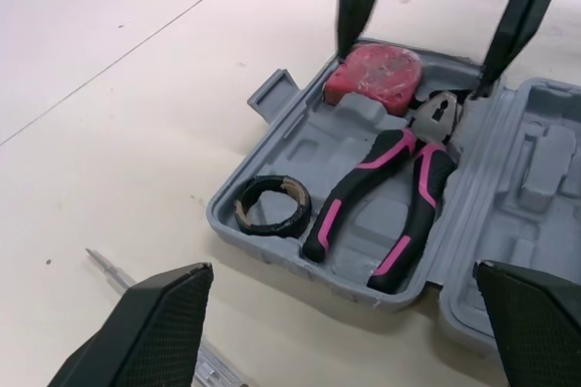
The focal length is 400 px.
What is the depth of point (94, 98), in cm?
31.8
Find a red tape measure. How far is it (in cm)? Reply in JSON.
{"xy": [387, 73], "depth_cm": 27.7}
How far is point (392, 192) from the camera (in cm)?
22.7
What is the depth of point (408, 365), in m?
0.172
